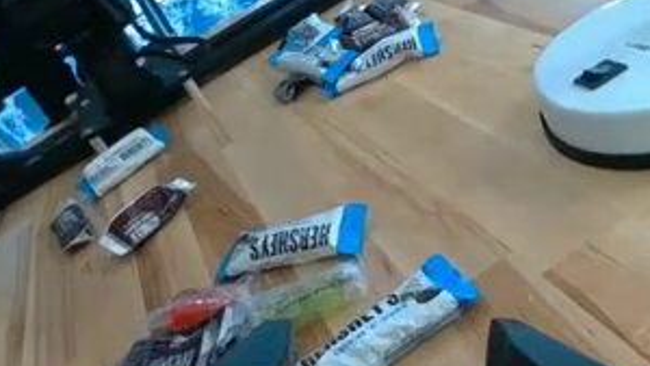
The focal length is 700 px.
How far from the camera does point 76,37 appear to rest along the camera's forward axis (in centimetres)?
68.3

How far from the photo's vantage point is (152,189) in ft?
1.749

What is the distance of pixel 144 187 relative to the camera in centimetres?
57.5

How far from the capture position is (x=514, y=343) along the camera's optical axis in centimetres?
9.3

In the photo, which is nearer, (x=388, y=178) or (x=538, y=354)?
(x=538, y=354)

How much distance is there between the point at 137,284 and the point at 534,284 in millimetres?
261

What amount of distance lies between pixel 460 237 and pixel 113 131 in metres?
0.466

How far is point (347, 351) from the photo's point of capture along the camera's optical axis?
0.955 ft

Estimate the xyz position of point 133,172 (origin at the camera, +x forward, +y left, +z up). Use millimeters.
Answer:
(604, 164, 8)

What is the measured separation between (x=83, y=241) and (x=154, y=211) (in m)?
0.075

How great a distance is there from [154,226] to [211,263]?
3.40 inches

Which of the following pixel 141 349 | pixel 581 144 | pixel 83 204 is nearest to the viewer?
pixel 581 144

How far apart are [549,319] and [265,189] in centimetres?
24.5

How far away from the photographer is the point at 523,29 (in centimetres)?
49.8

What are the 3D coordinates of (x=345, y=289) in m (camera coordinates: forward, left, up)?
(0.340, -0.010, -0.052)

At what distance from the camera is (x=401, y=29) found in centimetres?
57.9

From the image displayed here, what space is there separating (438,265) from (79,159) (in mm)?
509

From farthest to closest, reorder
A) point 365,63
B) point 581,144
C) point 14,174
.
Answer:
point 14,174
point 365,63
point 581,144

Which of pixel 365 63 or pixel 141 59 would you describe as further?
pixel 141 59

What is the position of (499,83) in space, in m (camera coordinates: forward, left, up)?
(0.450, -0.111, 0.063)

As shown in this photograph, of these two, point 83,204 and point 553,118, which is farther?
point 83,204

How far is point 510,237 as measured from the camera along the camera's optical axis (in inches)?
12.89

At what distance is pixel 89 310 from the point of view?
45.1 cm
